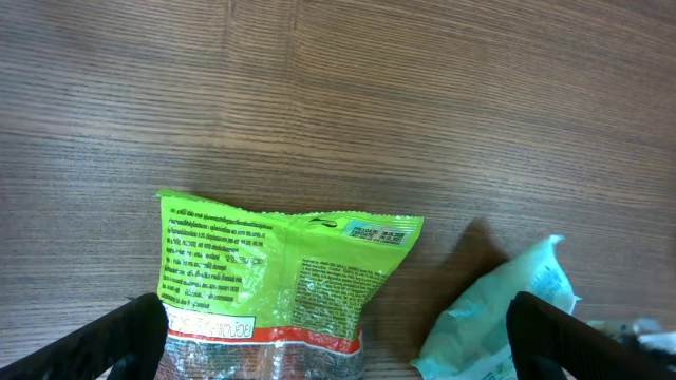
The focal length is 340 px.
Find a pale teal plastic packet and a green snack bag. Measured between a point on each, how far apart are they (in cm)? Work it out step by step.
Pale teal plastic packet: pixel (466, 353), depth ≈ 21.3 cm
Green snack bag: pixel (273, 276), depth ≈ 18.0 cm
Difference in the image plane ≈ 12.7 cm
Depth difference = 21.3 - 18.0 = 3.3 cm
Distance = sqrt(difference in the image plane^2 + depth difference^2) = sqrt(12.7^2 + 3.3^2) = 13.1 cm
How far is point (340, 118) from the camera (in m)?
0.216
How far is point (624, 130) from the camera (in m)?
0.276
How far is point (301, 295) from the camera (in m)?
0.182
